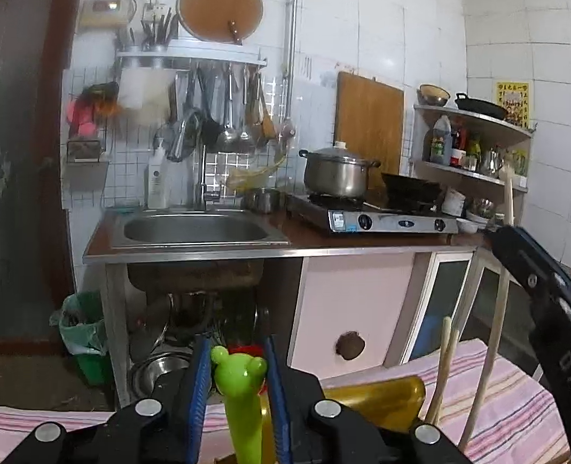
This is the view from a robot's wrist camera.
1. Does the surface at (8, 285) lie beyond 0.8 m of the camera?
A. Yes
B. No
A
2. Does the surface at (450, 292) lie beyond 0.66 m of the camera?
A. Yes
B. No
A
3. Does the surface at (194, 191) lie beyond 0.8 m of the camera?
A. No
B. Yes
B
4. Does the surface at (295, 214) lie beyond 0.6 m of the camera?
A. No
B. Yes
B
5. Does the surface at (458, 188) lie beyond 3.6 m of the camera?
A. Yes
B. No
B
